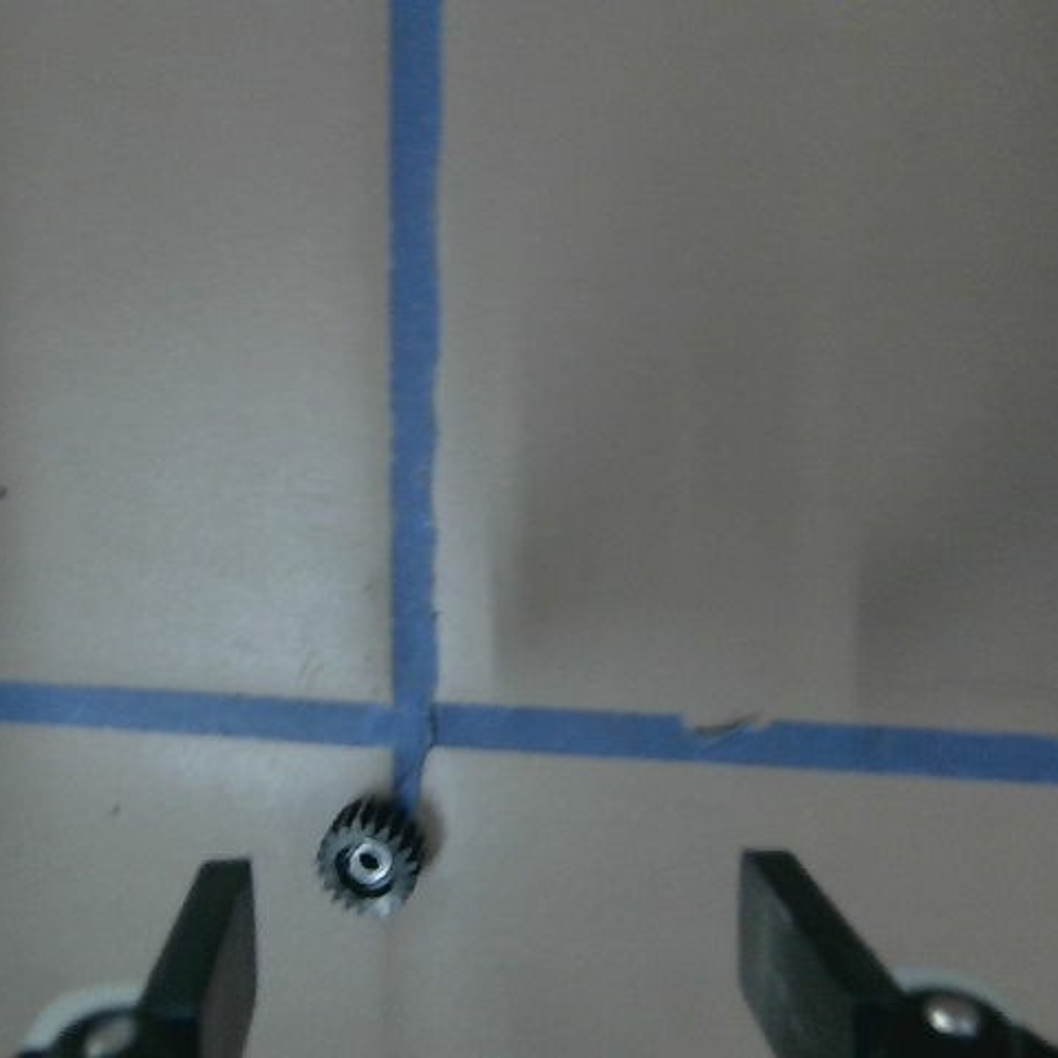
**Question:** is the gear at (371, 849) thinner than 1.9 inches across
**Answer:** Yes

